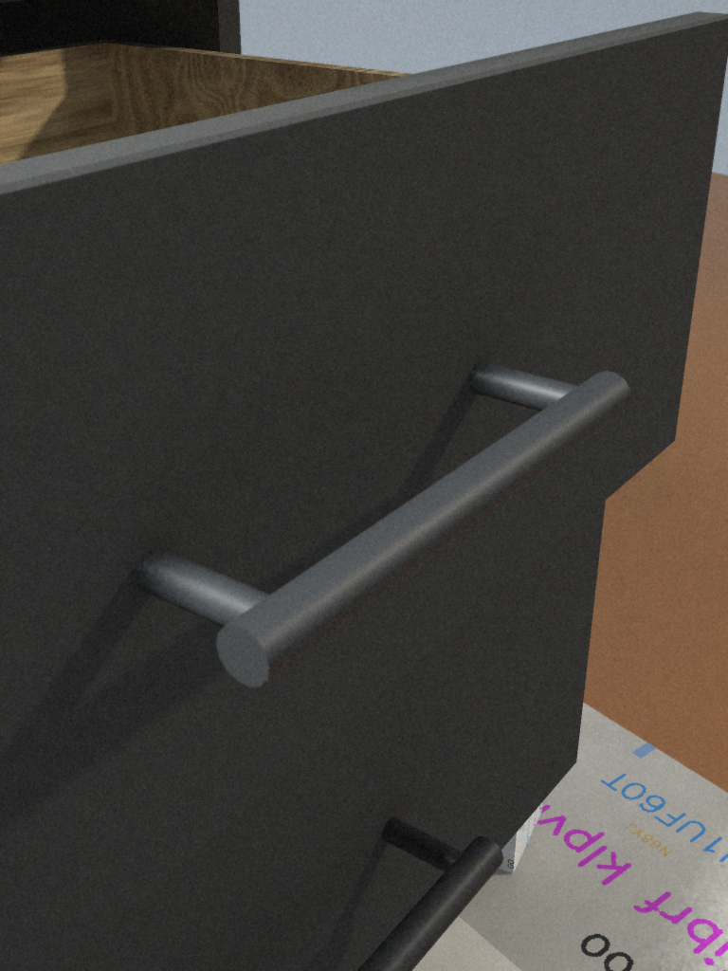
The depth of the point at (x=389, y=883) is 15.1 inches.
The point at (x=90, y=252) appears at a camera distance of 6.9 inches.
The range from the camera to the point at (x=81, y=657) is 7.9 inches.
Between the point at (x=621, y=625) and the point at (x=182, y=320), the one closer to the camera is the point at (x=182, y=320).
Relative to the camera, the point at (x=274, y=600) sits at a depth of 7.4 inches.
